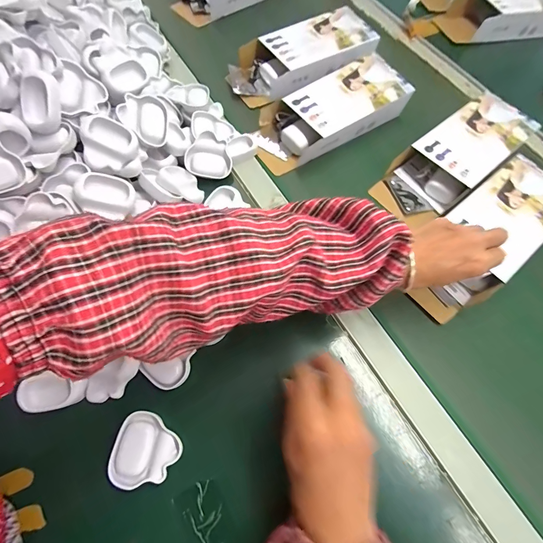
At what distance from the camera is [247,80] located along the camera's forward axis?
0.538m

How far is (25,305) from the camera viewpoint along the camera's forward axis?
0.147 metres

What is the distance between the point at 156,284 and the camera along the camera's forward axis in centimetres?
19.0

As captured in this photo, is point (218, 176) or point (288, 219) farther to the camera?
point (218, 176)

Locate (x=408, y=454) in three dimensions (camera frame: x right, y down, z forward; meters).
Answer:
(0.139, 0.186, 0.316)

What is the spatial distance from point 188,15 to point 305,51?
0.278 m

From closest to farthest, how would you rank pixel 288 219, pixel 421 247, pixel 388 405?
pixel 288 219 → pixel 421 247 → pixel 388 405

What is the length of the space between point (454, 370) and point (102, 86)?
587 millimetres

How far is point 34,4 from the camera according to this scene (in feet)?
1.302

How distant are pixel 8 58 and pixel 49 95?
0.042 m

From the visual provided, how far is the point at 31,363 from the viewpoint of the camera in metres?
0.154

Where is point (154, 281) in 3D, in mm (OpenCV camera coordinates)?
(-71, 6, 189)

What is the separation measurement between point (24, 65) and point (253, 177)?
0.941 feet

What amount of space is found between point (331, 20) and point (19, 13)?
0.452 meters

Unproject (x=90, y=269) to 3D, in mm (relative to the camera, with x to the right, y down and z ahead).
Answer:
(-92, -1, 158)

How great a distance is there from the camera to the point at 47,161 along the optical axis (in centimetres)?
35.6

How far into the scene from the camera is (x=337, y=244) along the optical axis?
268mm

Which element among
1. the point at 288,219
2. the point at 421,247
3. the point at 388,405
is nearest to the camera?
the point at 288,219

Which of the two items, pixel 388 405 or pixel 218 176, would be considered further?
pixel 218 176

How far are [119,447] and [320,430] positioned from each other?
203mm

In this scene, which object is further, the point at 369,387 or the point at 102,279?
the point at 369,387

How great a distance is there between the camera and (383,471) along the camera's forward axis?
1.010ft

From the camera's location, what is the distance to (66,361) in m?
0.161
